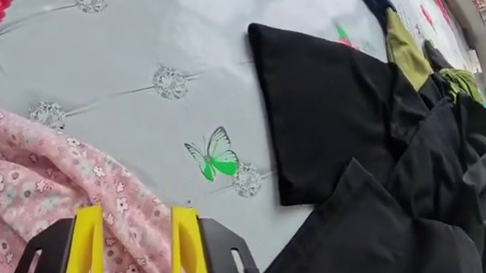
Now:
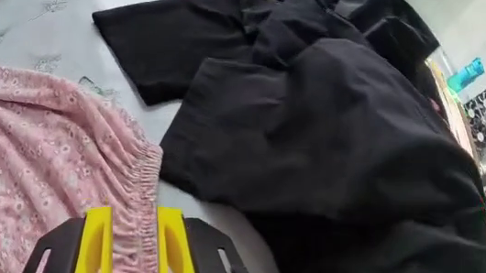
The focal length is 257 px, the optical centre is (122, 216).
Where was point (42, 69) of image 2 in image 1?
[166, 87]
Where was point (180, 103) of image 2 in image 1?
[310, 210]
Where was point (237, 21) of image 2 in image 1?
[386, 111]
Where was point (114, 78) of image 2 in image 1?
[255, 144]
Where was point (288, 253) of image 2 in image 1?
out of view
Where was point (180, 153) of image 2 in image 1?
out of view
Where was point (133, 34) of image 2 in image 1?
[289, 80]
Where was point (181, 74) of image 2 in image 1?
[323, 171]
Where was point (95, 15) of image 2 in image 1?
[255, 28]
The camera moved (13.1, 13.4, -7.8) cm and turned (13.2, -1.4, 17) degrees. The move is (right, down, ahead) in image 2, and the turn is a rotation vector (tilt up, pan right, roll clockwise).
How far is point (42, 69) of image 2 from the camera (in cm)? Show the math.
Match in image 1: (166, 87)
Lens distortion: too large to triangulate
Estimated depth: about 32.0 cm
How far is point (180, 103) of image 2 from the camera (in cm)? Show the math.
Match in image 1: (310, 210)
Lens distortion: too large to triangulate
Estimated depth: about 31.4 cm
